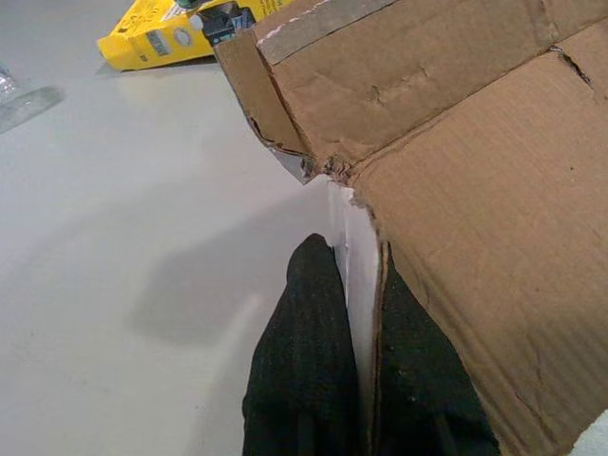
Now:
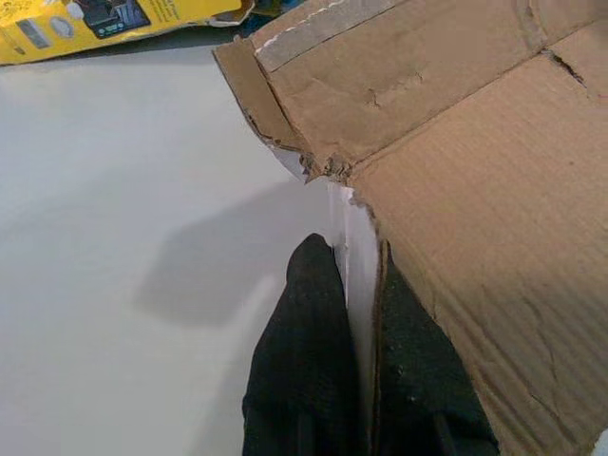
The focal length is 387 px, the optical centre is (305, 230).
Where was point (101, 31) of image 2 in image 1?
[215, 41]
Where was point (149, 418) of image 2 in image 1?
hidden
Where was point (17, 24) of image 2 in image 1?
[146, 34]
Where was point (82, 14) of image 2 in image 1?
[201, 26]
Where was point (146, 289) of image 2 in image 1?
[272, 277]
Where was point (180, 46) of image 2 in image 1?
hidden
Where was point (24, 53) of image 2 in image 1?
[146, 60]
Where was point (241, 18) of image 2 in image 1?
hidden
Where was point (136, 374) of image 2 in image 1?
hidden
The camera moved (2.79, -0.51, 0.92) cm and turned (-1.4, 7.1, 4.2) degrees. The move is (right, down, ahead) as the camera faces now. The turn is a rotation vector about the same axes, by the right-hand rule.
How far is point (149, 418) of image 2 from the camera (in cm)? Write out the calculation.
In image 1: hidden, so can't triangulate
Depth by eye ≈ 11.3 cm
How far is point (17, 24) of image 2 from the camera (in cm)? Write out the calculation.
In image 1: (146, 34)
Lens distortion: small
Corrected for the turn = (146, 34) rotated by (1.4, -7.1, -4.2) degrees = (68, 24)
Shift in x = 68 - 17 = 51 px
Pixels from centre = 68 - 305 = -237 px
Depth = (focal length × move right - pixels from centre × move ahead) / shift = (387 × 2.79 - (-237) × 0.92) / 51 = (1079.73 - (-218.04)) / 51 = 1297.77 / 51 = 25.4 cm
